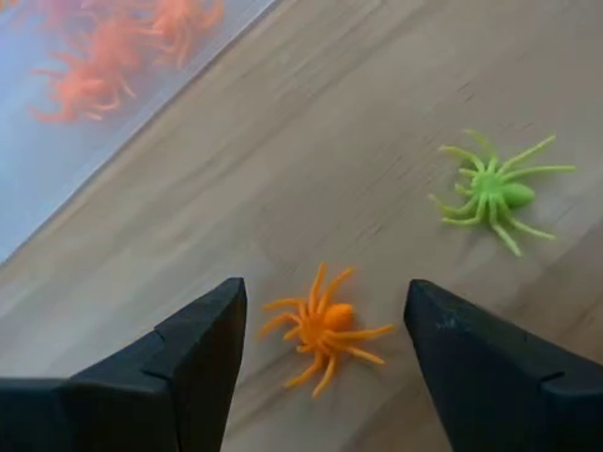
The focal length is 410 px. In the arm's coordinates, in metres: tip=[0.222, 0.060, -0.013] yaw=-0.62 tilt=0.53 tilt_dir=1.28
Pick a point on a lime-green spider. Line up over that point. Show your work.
Lime-green spider: pixel (495, 192)
Going straight down, the gripper lands at: (335, 300)
Error right in the image ≈ 0.043 m
Error up in the image ≈ 0.028 m
Image right, in the arm's axes = (cos(yaw), sin(yaw)) = (cos(-0.62), sin(-0.62)) = (0.814, -0.581)
Image up, in the arm's axes = (-sin(yaw), cos(yaw)) = (0.581, 0.814)
Move = error right × image right + error up × image up = 0.043 × (0.814, -0.581) + 0.028 × (0.581, 0.814) = (0.051, -0.002) m
Goal = tip + move = (0.222, 0.060) + (0.051, -0.002) = (0.273, 0.058) m
Distance to move = √(0.051² + (-0.002)²) = 0.051 m
Lined up to begin with (within 0.02 m)? 0.051 ≥ 0.02, so no
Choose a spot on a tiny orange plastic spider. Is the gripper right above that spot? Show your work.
Tiny orange plastic spider: pixel (322, 328)
Going straight down, the gripper lands at: (335, 300)
Error right in the image ≈ -0.004 m
Error up in the image ≈ -0.008 m
Image right, in the arm's axes = (cos(yaw), sin(yaw)) = (cos(-0.62), sin(-0.62)) = (0.814, -0.581)
Image up, in the arm's axes = (-sin(yaw), cos(yaw)) = (0.581, 0.814)
Move = error right × image right + error up × image up = -0.004 × (0.814, -0.581) + (-0.008) × (0.581, 0.814) = (-0.008, -0.004) m
Goal = tip + move = (0.222, 0.060) + (-0.008, -0.004) = (0.214, 0.056) m
Distance to move = √((-0.008)² + (-0.004)²) = 0.009 m
Lined up (within 0.02 m)? 0.009 < 0.02, so yes
